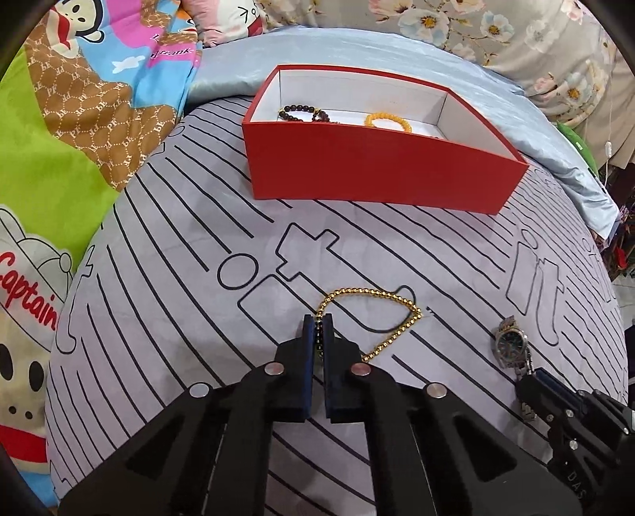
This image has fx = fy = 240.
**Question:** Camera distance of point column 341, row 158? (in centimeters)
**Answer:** ~14.9 cm

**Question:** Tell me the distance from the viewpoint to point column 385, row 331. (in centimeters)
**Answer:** ~13.0 cm

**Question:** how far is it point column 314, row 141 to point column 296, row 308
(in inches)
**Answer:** ~3.9 in

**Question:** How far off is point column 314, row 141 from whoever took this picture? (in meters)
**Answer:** ~0.138 m

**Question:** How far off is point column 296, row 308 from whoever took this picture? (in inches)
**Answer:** ~5.3 in

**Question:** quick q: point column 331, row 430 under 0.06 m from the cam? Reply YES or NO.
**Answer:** NO

